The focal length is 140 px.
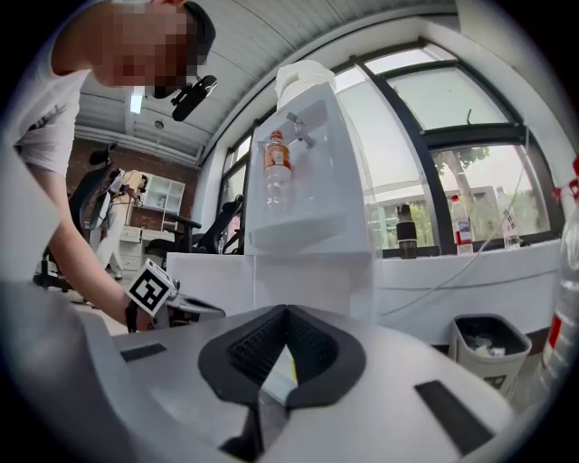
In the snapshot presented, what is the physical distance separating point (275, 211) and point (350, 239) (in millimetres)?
158

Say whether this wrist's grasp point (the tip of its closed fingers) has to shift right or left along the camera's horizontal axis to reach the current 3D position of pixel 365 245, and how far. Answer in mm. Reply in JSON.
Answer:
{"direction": "right", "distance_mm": 107}

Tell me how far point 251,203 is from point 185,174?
11.399 ft

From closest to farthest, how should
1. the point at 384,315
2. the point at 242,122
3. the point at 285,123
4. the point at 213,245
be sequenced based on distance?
the point at 285,123
the point at 384,315
the point at 213,245
the point at 242,122

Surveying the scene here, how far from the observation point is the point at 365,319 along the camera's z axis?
0.18 m

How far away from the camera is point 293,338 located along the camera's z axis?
0.09m

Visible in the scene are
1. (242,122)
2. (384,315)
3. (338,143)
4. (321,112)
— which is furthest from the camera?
(242,122)

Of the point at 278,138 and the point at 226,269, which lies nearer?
the point at 278,138

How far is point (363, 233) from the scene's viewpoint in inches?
6.69

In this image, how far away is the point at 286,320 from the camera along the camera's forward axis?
10.0 centimetres

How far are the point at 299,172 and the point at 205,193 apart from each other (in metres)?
2.33

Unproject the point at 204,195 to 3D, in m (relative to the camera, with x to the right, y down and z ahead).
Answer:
(-1.463, -0.663, 2.083)

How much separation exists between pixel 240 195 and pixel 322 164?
4.230 ft

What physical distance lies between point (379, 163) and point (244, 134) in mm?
2362

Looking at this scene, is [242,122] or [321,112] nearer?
[321,112]

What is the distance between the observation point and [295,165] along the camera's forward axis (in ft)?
0.97

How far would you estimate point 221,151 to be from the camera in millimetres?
2246

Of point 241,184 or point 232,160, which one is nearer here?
point 241,184

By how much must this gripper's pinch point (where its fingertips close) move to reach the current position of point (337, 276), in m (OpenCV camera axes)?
(0.093, 0.021, 0.123)

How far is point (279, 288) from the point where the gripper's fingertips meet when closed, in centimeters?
22.4

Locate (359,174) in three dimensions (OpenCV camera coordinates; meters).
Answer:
(0.105, -0.091, 0.183)

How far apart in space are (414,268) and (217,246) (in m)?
1.26

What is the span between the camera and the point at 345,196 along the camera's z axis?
194 millimetres

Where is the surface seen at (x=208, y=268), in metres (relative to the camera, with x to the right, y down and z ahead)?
(-0.239, 0.100, 0.365)

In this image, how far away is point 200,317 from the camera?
205mm

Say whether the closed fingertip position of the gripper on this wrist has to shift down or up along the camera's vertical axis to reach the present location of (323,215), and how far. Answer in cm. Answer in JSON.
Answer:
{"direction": "up", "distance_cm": 8.1}

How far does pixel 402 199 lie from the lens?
639 mm
